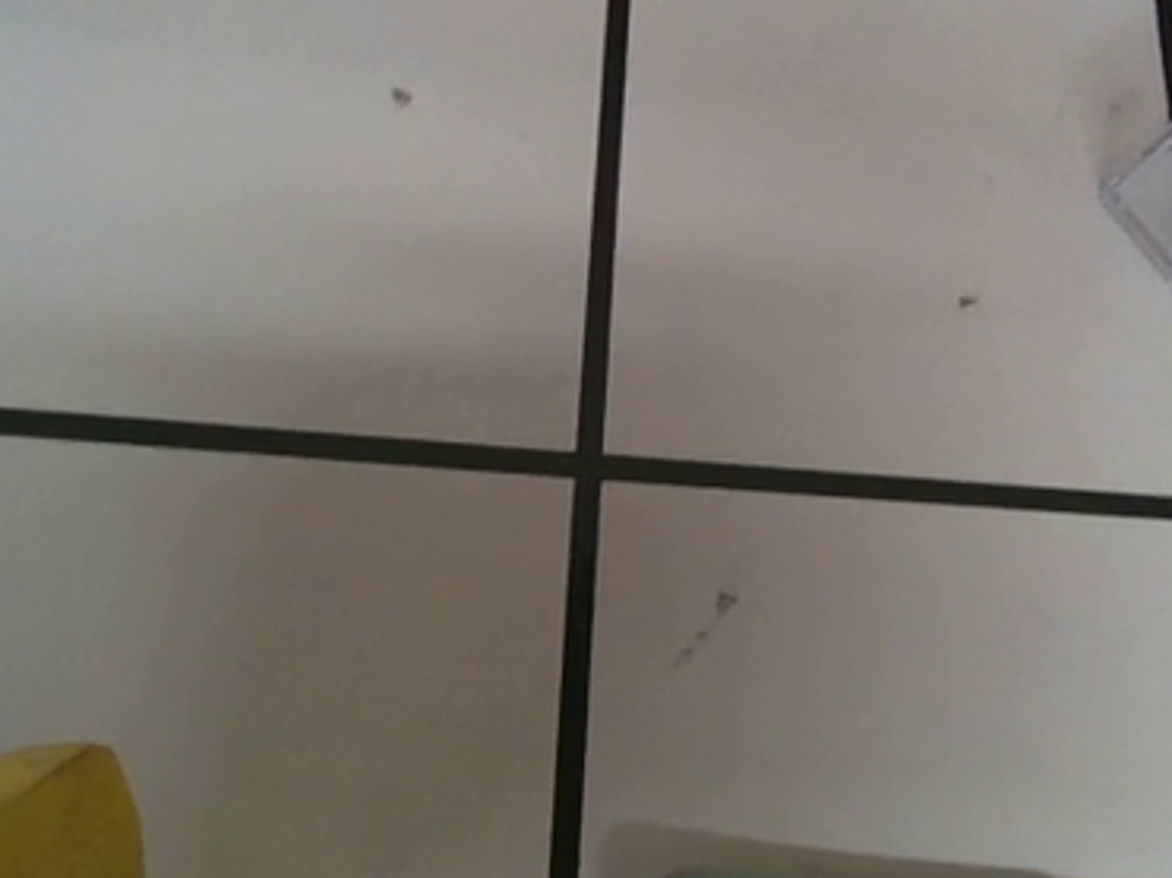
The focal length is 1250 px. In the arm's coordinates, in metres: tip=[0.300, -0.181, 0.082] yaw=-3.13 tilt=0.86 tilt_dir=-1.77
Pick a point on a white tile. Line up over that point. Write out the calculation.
White tile: at (181, 210)
Spot straight below the gripper: (615, 829)
Gap right in the picture ~ -0.065 m
Gap up in the picture ~ 0.083 m
Picture right, in the arm's axes = (cos(yaw), sin(yaw)) = (cos(-3.13), sin(-3.13)) = (-1.000, -0.012)
Picture up, in the arm's axes = (-sin(yaw), cos(yaw)) = (0.012, -1.000)
Move = gap right * picture right + gap up * picture up = -0.065 * (-1.000, -0.012) + 0.083 * (0.012, -1.000) = (0.066, -0.082) m
Goal = tip + move = (0.300, -0.181) + (0.066, -0.082) = (0.366, -0.263) m
Distance to move = sqrt(0.066**2 + (-0.082)**2) = 0.105 m
Lined up before the move (within 0.02 m)? 0.105 >= 0.02, so no
